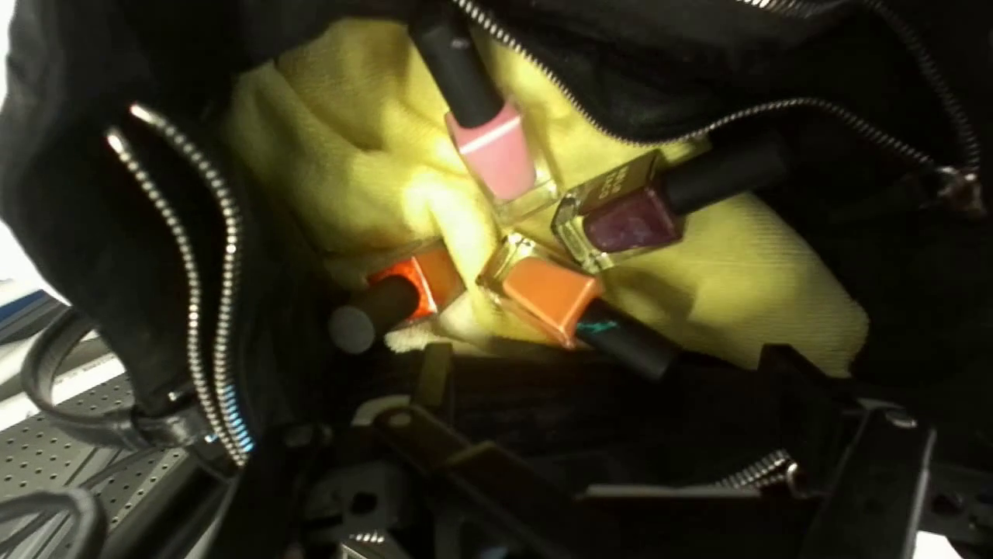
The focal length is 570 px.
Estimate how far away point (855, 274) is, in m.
0.205
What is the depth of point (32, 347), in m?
0.208
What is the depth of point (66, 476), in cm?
75.7
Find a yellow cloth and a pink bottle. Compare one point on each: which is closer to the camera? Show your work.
Yellow cloth: pixel (336, 133), depth ≈ 21.5 cm
Pink bottle: pixel (484, 123), depth ≈ 19.1 cm
Compare the depths: 19.1 < 21.5
Answer: pink bottle
